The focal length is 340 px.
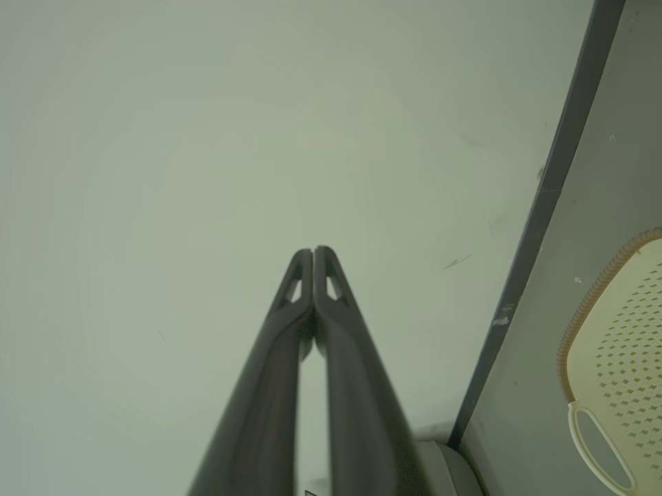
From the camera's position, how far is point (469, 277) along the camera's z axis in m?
0.748

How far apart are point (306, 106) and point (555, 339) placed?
25.19 inches

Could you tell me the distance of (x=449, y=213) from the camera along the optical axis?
0.641 m

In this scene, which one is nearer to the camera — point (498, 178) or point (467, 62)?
point (467, 62)

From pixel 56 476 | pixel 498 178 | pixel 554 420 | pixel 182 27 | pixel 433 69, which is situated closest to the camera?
pixel 182 27

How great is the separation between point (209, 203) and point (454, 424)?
1.069 meters

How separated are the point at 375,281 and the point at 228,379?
424mm

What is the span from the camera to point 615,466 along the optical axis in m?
0.579

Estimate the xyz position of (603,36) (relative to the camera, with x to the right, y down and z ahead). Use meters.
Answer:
(0.377, -0.294, 0.494)

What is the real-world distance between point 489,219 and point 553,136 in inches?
6.51

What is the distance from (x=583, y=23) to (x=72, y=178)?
752 millimetres

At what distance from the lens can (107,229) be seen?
529 mm

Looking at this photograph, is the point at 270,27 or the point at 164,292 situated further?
the point at 164,292

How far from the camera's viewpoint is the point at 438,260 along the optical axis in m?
0.705

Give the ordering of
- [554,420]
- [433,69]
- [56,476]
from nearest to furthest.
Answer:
[433,69] → [554,420] → [56,476]

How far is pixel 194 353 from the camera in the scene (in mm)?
737

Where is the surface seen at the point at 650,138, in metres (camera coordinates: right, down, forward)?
(0.419, -0.144, 0.476)

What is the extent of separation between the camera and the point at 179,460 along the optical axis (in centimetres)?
102.2

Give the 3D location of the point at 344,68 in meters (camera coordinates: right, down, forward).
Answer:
(0.018, -0.240, 0.461)

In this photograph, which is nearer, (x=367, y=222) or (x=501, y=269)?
(x=367, y=222)

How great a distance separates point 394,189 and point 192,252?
366 millimetres

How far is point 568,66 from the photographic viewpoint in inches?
20.29

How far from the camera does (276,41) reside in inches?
16.77
